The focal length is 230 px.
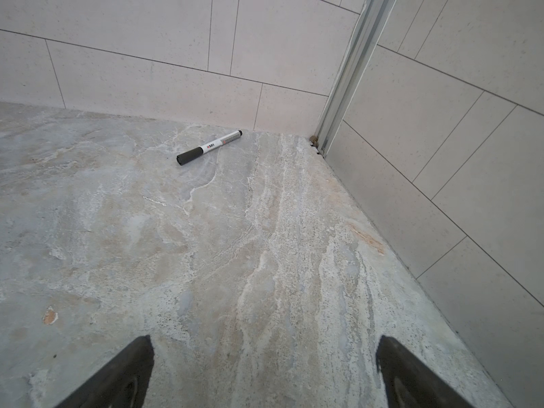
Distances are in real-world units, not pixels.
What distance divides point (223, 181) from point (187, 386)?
21.3cm

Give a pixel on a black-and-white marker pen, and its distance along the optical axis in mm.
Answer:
(208, 147), 346 mm

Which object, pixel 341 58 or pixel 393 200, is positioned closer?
pixel 393 200

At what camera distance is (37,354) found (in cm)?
13.3

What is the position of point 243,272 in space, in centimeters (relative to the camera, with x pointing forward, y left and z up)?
(21.2, 2.7, -6.0)

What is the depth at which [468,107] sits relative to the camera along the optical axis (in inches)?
10.90

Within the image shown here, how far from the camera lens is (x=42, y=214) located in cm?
20.5

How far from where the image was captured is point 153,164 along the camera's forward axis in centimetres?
29.6

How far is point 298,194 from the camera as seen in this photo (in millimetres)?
327

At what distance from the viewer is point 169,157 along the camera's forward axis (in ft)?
1.038

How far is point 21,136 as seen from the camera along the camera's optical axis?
10.86 inches

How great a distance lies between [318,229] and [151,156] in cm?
24.0

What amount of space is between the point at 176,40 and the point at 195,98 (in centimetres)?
8.1

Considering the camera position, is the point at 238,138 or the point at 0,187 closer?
the point at 0,187

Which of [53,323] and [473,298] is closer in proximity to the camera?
[53,323]

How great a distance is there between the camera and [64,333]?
144 millimetres

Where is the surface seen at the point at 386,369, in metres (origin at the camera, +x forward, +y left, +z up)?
(0.086, -0.044, -0.059)

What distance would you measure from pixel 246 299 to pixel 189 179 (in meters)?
0.168
